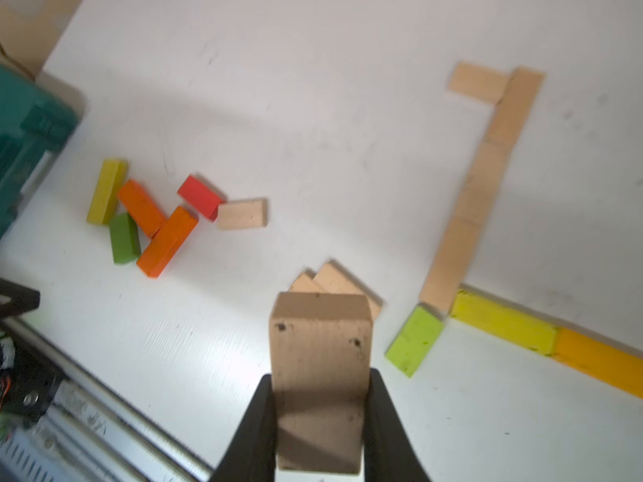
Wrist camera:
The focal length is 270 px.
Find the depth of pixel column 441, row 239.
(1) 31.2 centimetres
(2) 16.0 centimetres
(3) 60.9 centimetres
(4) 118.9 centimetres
1
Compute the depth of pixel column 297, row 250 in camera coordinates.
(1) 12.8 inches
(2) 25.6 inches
1
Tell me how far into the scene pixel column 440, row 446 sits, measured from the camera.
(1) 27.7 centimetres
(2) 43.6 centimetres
1
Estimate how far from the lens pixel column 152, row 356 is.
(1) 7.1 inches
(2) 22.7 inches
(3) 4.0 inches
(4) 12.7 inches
4
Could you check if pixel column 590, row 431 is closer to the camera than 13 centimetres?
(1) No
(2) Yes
1
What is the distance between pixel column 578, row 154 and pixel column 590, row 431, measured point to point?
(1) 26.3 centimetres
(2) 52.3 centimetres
1
